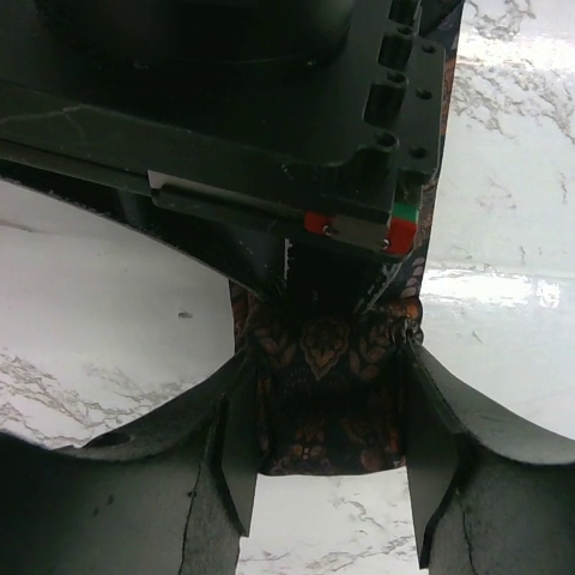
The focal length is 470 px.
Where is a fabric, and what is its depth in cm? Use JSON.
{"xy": [332, 389], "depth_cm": 12.3}
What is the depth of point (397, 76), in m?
0.090
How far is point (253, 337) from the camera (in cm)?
12.9
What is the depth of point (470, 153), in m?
0.159
